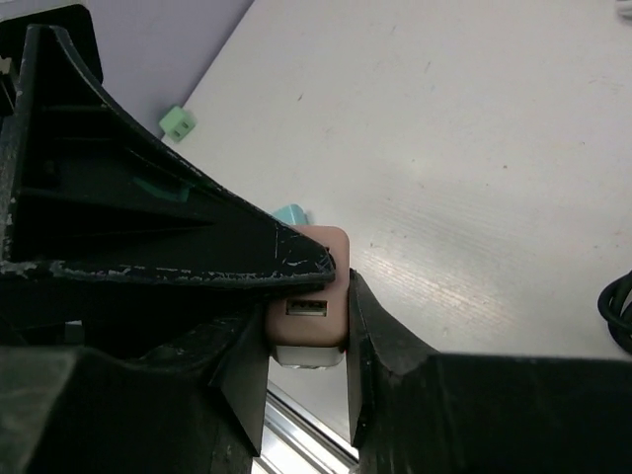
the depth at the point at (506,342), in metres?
About 0.301m
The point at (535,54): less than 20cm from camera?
No
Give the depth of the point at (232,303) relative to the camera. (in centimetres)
About 10.7cm
